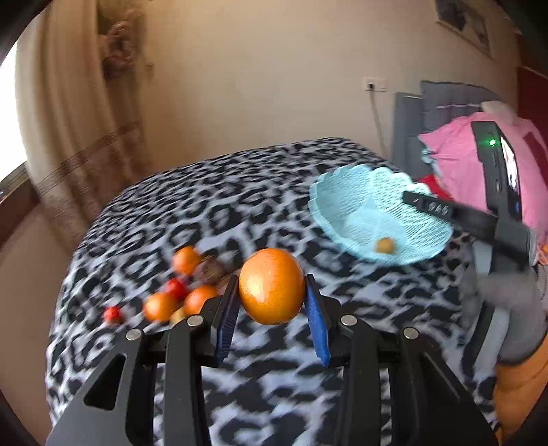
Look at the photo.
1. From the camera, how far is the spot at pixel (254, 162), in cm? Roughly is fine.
about 52 centimetres
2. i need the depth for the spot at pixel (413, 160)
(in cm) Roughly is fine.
about 112 centimetres
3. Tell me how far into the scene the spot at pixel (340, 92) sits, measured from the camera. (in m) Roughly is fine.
about 1.08 metres
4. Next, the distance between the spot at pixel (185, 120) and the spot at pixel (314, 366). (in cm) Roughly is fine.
about 134 centimetres
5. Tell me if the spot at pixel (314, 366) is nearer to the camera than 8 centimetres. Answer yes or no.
no
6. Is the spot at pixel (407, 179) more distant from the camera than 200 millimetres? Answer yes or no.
yes
